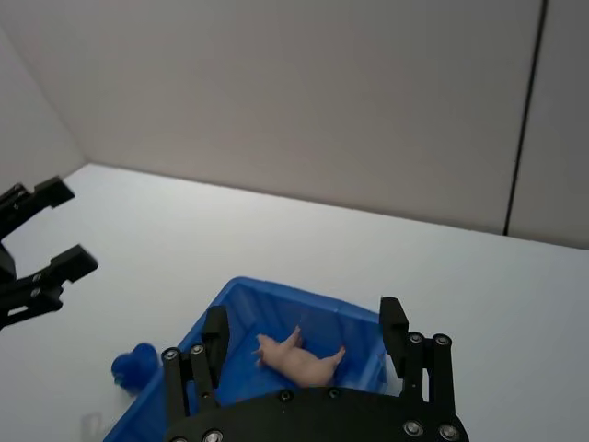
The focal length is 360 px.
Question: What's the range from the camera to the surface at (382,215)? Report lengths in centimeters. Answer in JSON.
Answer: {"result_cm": 52.3}

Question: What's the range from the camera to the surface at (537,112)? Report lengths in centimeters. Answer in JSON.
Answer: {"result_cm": 34.9}

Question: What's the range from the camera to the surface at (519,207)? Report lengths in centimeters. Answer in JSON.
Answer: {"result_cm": 42.0}

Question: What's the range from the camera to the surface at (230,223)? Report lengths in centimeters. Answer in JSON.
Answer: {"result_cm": 59.7}

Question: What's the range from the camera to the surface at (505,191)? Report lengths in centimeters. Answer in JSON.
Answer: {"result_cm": 41.6}

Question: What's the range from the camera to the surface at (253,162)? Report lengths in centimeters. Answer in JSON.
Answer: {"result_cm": 62.2}

